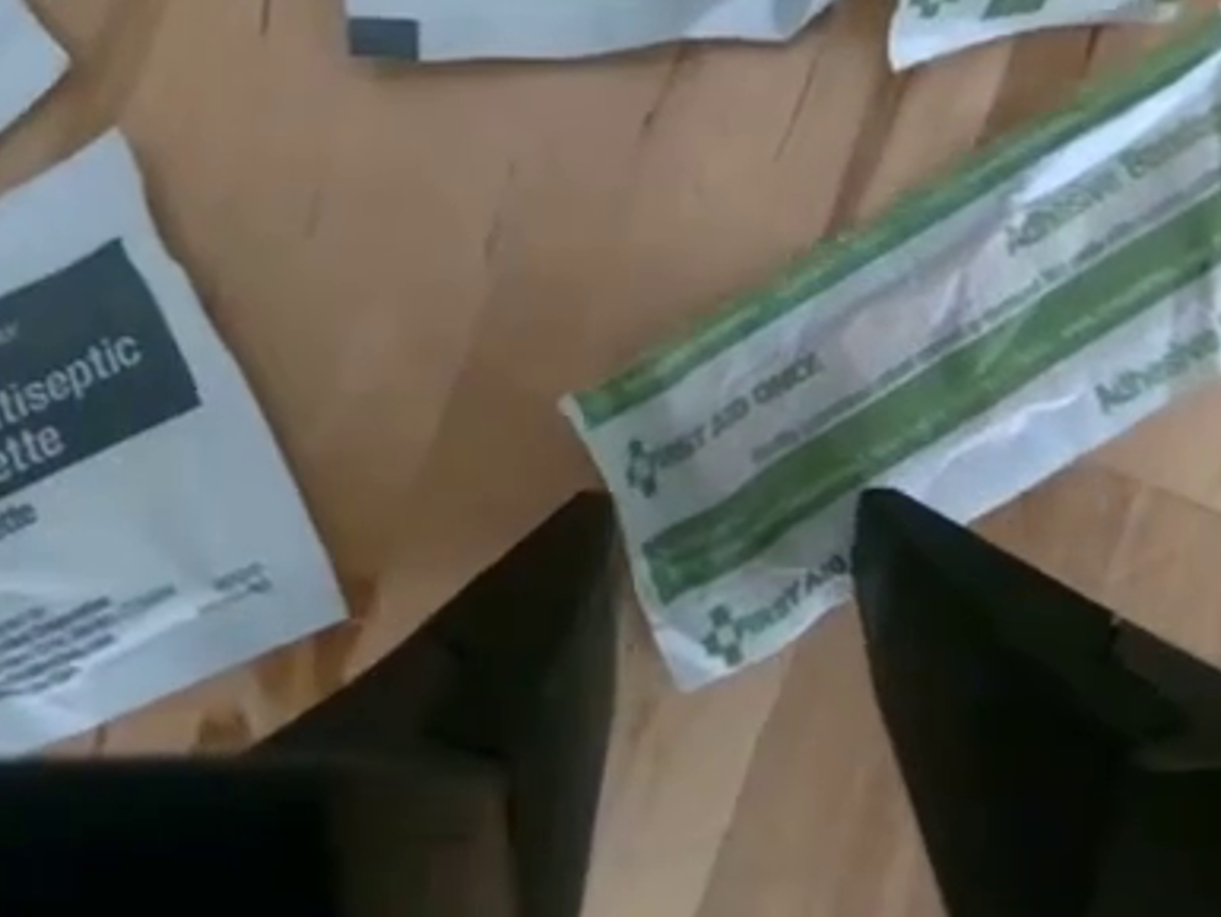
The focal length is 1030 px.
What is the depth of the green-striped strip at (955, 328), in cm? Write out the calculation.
Real size ~ 2.9 cm
Endpoints: (888, 214), (1042, 476)
Apparent size = sqrt((1042 - 888)**2 + (476 - 214)**2) = 304 px
Depth = focal length * real size / apparent size = 1030 * 2.9 / 304 = 9.8 cm
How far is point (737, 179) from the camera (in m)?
0.10
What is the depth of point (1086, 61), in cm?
9.7
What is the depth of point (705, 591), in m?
0.10
